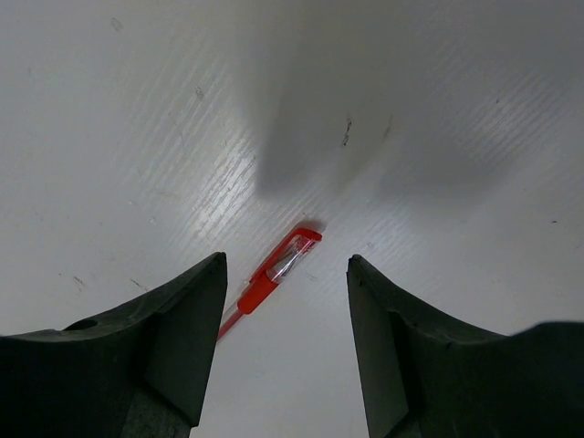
- please estimate depth for the spot at x=344, y=335
[cm]
= 21.4
- Find how much deeper the spot at x=229, y=317 is than the spot at x=449, y=391 in this image. [cm]
= 15.9
- distance camera the spot at x=425, y=156
[cm]
= 15.5
